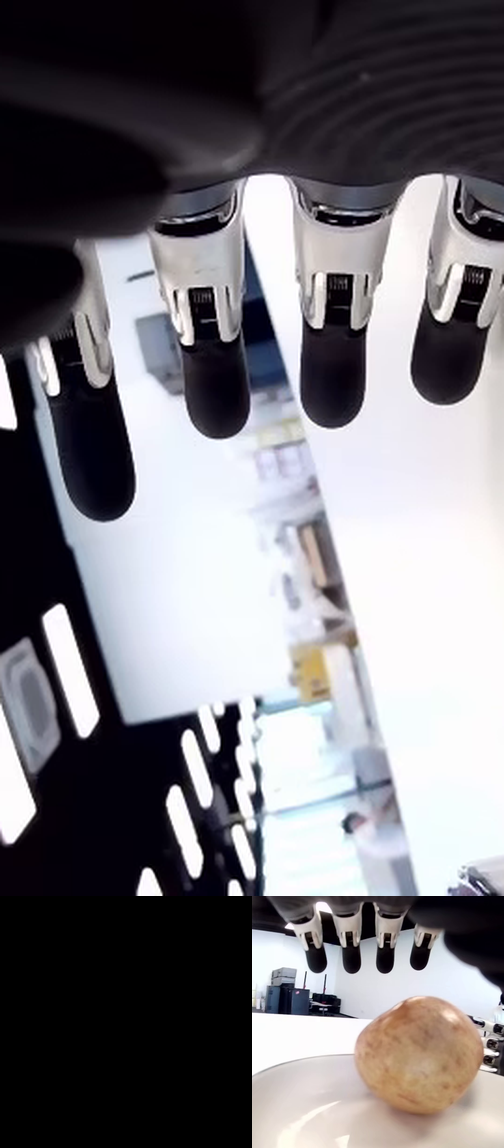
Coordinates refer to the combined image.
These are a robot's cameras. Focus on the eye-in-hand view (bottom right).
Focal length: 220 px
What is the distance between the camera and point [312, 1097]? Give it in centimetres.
Approx. 11.7 centimetres
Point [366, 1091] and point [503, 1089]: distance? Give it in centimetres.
Approx. 10.1 centimetres
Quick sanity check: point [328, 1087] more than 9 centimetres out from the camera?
Yes
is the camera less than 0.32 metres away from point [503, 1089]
Yes
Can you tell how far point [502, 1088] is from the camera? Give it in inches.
Approx. 5.4 inches
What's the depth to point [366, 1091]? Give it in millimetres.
Approx. 141 millimetres
